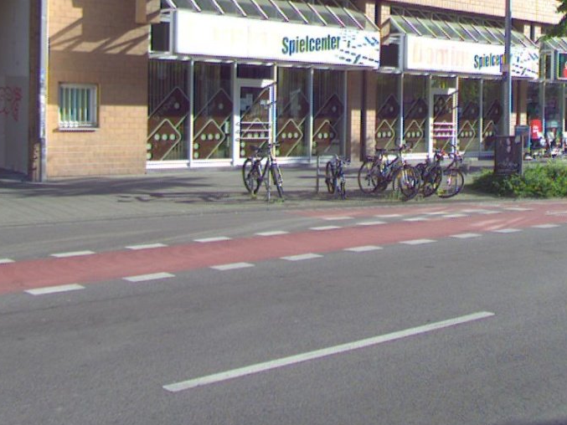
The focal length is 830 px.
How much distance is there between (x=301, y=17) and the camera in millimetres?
21020

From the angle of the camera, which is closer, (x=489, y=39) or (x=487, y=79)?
(x=489, y=39)

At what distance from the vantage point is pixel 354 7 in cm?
2321

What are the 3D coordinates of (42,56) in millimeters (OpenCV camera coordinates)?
(-5042, -3148, 17272)

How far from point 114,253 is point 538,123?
23771 mm

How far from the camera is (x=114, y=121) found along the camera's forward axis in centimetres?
1928

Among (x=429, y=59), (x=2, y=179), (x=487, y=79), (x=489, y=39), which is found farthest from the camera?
(x=487, y=79)

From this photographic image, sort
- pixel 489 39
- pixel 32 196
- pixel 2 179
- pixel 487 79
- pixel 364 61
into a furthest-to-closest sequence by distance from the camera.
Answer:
pixel 487 79, pixel 489 39, pixel 364 61, pixel 2 179, pixel 32 196

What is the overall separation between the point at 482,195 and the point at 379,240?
288 inches

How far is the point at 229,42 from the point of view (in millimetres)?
19597

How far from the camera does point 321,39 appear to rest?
70.3 ft

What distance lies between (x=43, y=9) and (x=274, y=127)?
7470 millimetres

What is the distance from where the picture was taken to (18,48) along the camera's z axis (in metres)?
17.7

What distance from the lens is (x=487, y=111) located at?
2841 centimetres

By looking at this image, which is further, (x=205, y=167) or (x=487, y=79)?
(x=487, y=79)

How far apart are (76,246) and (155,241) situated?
3.15ft

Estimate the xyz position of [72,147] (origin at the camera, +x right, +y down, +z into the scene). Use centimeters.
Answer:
(-473, -141, 1870)

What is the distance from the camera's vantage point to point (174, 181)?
17872 millimetres

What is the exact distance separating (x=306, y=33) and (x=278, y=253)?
12.6m

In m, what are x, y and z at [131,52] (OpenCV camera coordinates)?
(-3.58, -3.61, 19.32)

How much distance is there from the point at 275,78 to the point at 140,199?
8.30 m

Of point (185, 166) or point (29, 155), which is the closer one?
point (29, 155)

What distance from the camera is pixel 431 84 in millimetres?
26333
